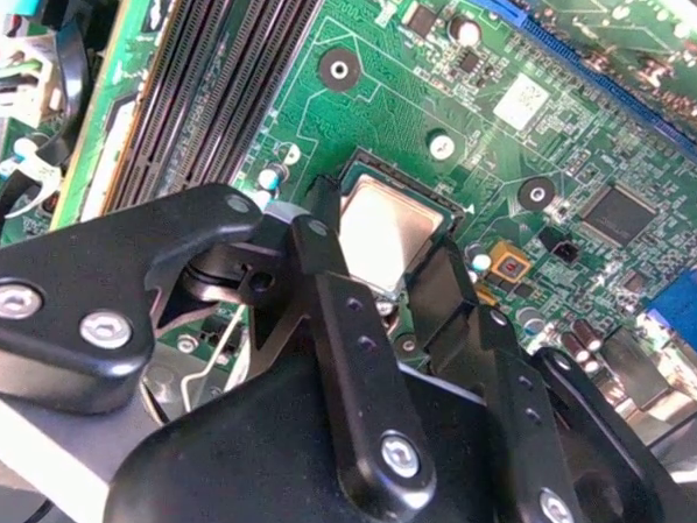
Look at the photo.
The distance from the camera to the spot at pixel (225, 154) is 142 millimetres.
Taking the spot at pixel (498, 486) as the reference, the spot at pixel (213, 145) is farther away by 67 millimetres.
Comparing the spot at pixel (295, 155) with the spot at pixel (597, 306), the object at greater depth is the spot at pixel (597, 306).
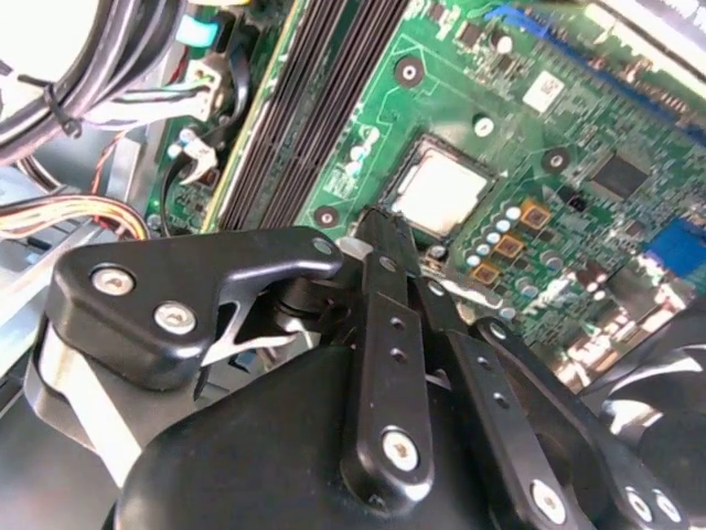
The distance from the camera to the spot at pixel (191, 221) is 217 millimetres.
Comparing the spot at pixel (330, 332) with the spot at pixel (693, 276), the object at greater depth is the spot at pixel (693, 276).
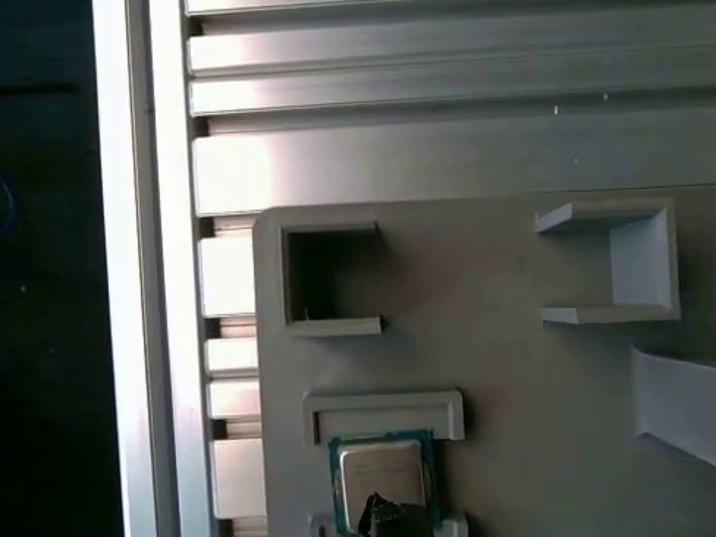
The distance from the camera to the spot at pixel (383, 410) is 209 millimetres.
Comparing the spot at pixel (575, 119) with the spot at pixel (74, 285), the object at greater depth is the spot at pixel (74, 285).
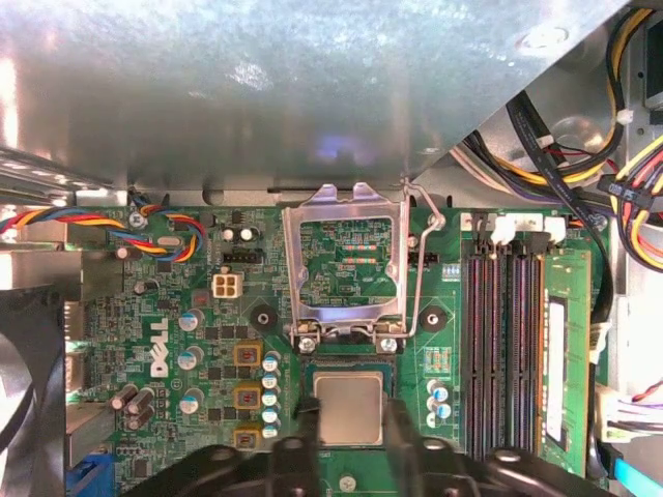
The distance from the camera to the spot at pixel (469, 322) is 179 millimetres.
